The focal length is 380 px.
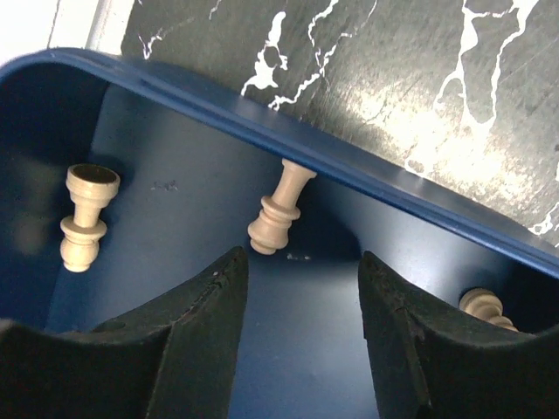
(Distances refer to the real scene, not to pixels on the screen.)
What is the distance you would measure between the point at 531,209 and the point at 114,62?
0.494 ft

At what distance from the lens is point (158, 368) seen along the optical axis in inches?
2.48

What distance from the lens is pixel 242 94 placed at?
139mm

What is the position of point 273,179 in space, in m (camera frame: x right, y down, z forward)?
(-0.002, -0.012, 0.147)

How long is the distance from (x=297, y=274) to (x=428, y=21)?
107 mm

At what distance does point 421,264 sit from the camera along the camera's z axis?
0.496 ft

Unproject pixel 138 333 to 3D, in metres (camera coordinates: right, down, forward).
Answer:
(-0.025, 0.022, 0.068)

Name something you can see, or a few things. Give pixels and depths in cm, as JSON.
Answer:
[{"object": "dark blue tray", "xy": [382, 187], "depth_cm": 8.7}]

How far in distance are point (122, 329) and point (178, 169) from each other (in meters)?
0.085

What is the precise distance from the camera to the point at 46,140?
11.8cm

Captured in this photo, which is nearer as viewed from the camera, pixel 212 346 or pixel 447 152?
pixel 212 346

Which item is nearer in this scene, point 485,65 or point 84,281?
point 485,65

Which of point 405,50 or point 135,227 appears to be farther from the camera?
point 135,227

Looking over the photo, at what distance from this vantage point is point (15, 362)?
0.125ft

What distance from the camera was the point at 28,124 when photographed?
4.13 inches

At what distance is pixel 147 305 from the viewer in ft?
0.300

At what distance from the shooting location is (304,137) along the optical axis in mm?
103

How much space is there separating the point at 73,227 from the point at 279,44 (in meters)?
0.100
